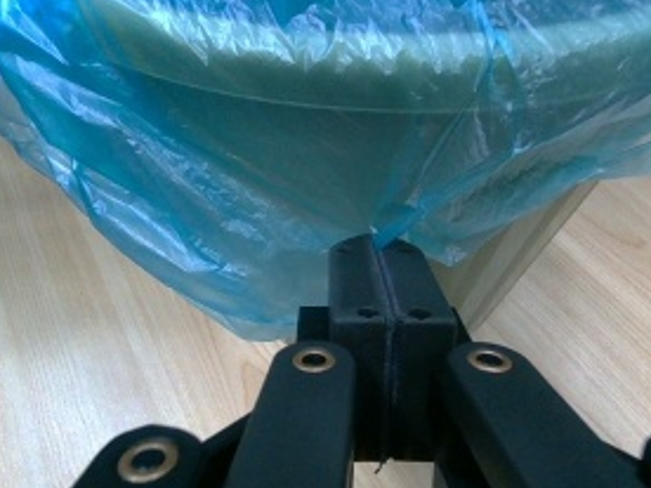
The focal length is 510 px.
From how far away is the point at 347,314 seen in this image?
81 mm

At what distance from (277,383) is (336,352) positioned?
0.036 ft

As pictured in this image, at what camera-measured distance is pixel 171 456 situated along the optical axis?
5.9 centimetres

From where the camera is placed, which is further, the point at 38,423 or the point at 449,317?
the point at 38,423

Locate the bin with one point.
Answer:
(515, 262)

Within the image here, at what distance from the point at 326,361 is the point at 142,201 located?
2.79 inches

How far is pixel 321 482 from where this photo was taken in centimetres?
5.2

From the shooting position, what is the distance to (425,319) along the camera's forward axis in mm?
79

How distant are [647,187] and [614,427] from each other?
0.156m

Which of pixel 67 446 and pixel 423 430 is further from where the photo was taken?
pixel 67 446

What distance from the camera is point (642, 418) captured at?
23.8cm

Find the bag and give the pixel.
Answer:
(293,126)

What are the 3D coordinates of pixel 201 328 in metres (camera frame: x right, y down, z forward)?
(-0.066, 0.045, 0.272)

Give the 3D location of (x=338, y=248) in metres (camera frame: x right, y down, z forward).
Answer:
(0.003, 0.001, 0.112)

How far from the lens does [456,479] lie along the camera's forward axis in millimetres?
73

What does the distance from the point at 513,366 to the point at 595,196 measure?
280mm

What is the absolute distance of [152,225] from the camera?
0.433 feet

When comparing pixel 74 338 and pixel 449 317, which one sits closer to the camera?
pixel 449 317

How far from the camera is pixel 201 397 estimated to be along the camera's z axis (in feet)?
0.825
